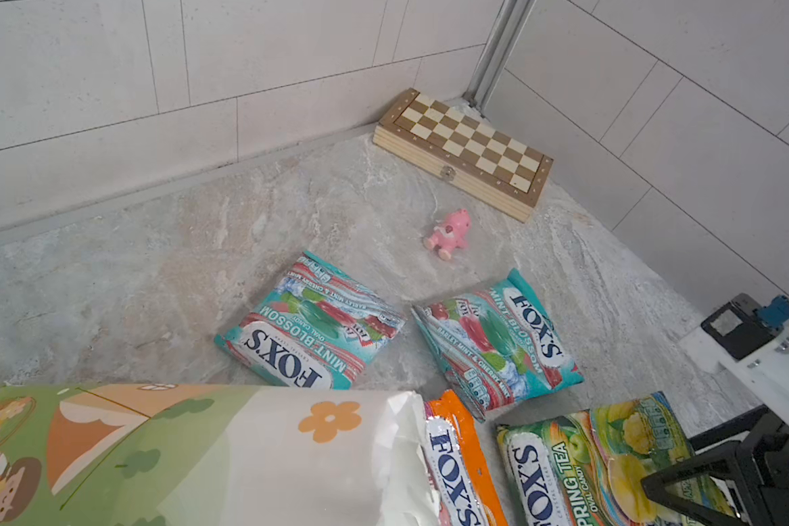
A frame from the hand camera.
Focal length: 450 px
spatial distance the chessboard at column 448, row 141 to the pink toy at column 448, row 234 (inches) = 6.5
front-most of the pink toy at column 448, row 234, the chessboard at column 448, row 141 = pink toy
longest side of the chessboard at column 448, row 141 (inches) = 9.6
